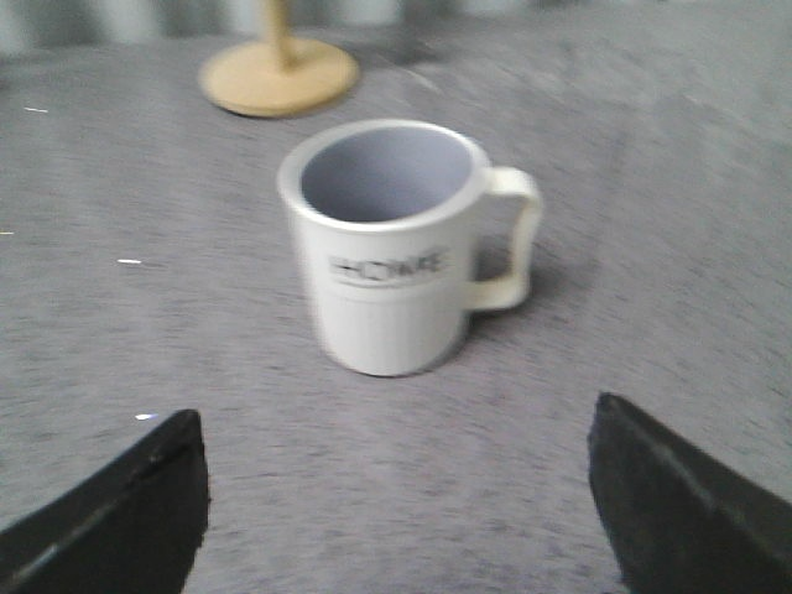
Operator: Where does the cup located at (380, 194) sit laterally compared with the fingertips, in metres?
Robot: 0.010m to the left
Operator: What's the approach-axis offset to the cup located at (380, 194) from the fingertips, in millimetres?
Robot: 200mm
